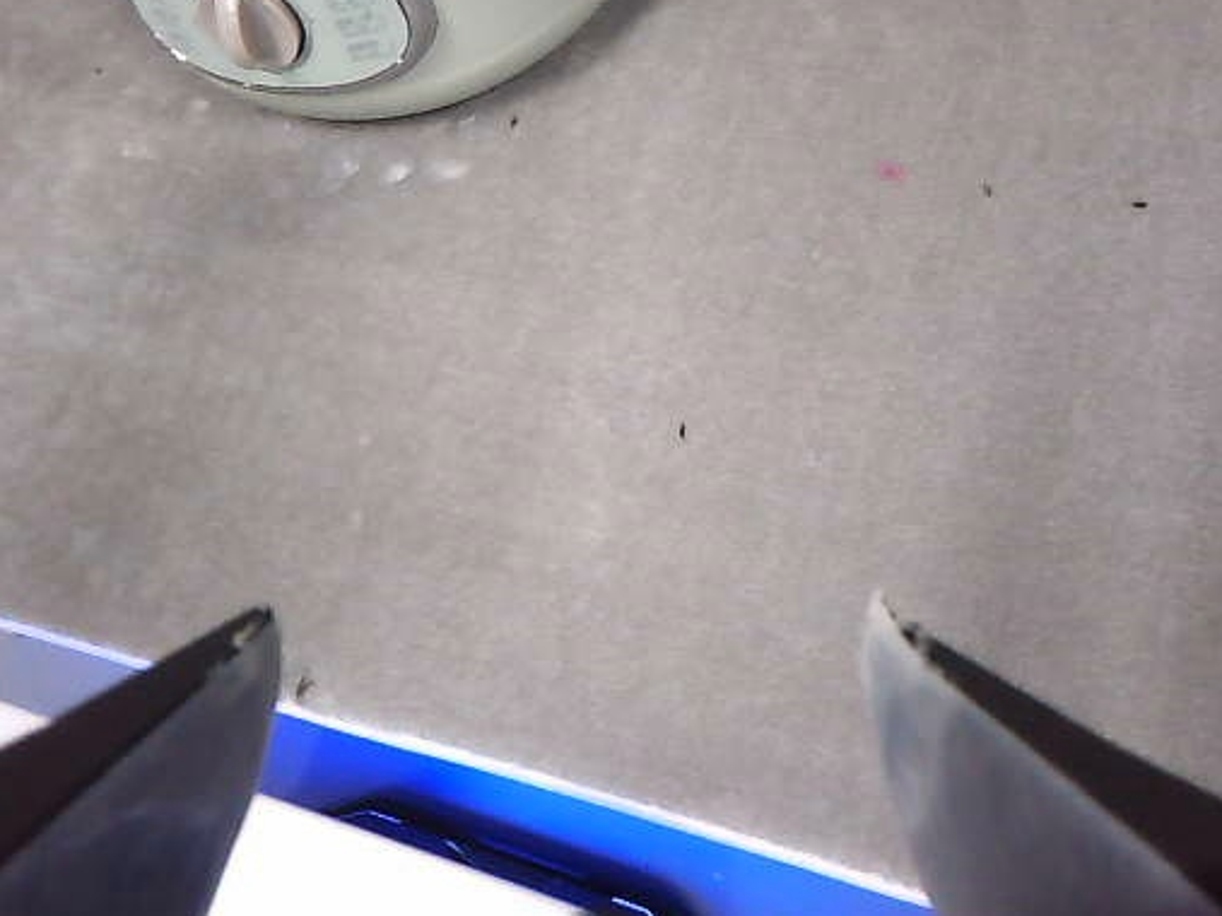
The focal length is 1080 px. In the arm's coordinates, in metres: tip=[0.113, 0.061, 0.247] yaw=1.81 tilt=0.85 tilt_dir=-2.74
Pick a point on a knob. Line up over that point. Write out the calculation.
Knob: pixel (247, 18)
Going straight down, the gripper lands at: (723, 865)
Error right in the picture ≈ -0.151 m
Error up in the picture ≈ 0.272 m
Picture right, in the arm's axes = (cos(yaw), sin(yaw)) = (cos(1.81), sin(1.81)) = (-0.237, 0.972)
Picture up, in the arm's axes = (-sin(yaw), cos(yaw)) = (-0.972, -0.237)
Move = error right * picture right + error up * picture up = -0.151 * (-0.237, 0.972) + 0.272 * (-0.972, -0.237) = (-0.229, -0.211) m
Goal = tip + move = (0.113, 0.061) + (-0.229, -0.211) = (-0.116, -0.150) m
Distance to move = sqrt((-0.229)^2 + (-0.211)^2) = 0.311 m
Lined up already (within 0.02 m)? 0.311 >= 0.02, so no
